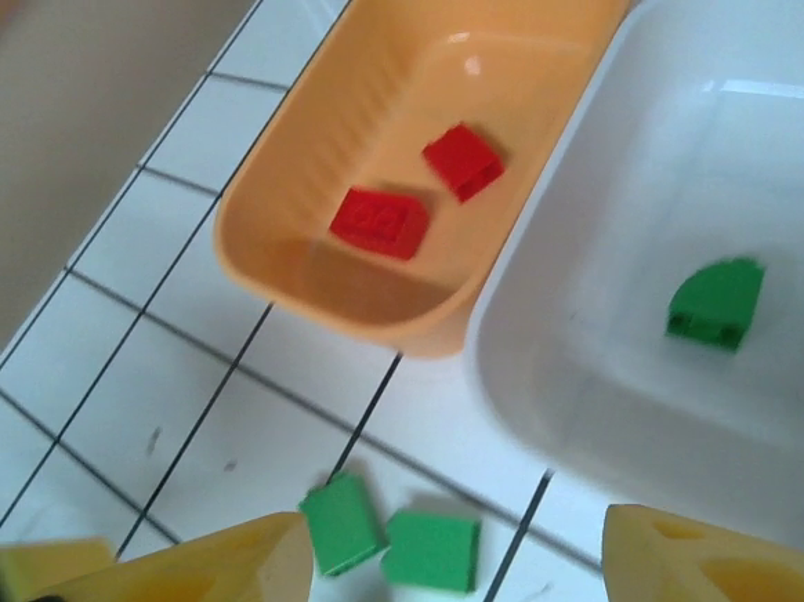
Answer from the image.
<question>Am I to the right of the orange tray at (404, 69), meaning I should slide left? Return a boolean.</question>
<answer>True</answer>
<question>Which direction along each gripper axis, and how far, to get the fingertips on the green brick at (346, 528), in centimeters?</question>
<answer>left by 4.8, then down by 12.3, then forward by 12.2</answer>
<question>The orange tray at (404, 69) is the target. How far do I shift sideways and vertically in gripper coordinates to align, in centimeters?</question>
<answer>left by 2.8, then up by 7.1</answer>
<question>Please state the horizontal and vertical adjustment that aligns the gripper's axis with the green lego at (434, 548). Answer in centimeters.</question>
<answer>left by 0.6, then down by 11.8</answer>
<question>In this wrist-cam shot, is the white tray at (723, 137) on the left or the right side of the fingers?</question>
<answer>right</answer>
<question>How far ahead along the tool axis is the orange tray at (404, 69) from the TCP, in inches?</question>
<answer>13.2</answer>
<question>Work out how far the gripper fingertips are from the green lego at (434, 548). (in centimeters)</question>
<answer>15.8</answer>
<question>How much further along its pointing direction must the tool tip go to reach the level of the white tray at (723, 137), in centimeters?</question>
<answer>23.0</answer>
